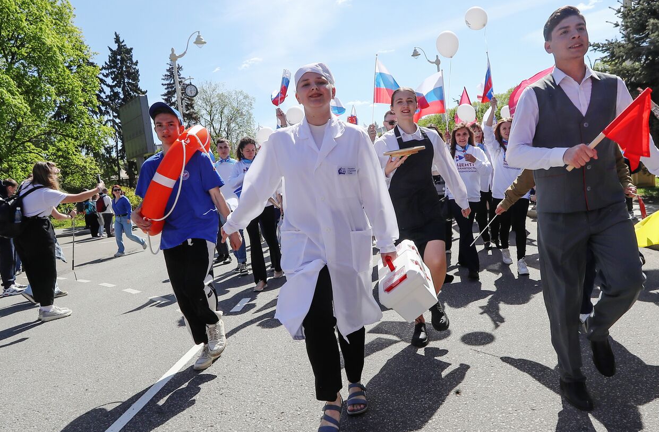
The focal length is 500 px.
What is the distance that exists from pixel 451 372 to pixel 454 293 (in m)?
2.34

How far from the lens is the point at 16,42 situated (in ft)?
90.8

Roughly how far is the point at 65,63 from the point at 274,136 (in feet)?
106

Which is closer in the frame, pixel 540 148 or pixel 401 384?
pixel 540 148

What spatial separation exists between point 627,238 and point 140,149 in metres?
28.9

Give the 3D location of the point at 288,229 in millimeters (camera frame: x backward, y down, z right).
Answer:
(-2989, 81, -242)

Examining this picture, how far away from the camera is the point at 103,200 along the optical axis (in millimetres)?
18008

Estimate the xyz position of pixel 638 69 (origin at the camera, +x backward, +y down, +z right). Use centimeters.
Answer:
(-1048, -312, 656)

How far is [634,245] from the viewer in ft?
9.24

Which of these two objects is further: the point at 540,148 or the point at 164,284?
the point at 164,284

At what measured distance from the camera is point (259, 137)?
37.5 ft

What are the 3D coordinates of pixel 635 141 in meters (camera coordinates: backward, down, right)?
(-2.61, -0.40, 1.62)

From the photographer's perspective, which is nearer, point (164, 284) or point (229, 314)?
point (229, 314)

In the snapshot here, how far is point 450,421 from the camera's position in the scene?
2903mm

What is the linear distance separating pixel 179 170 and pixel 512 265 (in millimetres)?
5026

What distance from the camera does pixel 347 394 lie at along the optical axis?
350 cm

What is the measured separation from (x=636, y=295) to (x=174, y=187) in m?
3.31

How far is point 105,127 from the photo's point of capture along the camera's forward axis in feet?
107

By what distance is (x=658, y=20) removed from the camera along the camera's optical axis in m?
10.1

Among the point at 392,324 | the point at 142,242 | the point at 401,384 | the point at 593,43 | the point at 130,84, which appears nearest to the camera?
the point at 401,384

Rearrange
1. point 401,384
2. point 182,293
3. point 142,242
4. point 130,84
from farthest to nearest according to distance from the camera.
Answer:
point 130,84 > point 142,242 > point 182,293 > point 401,384

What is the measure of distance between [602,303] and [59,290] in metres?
8.45

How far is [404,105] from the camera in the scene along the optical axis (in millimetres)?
4291
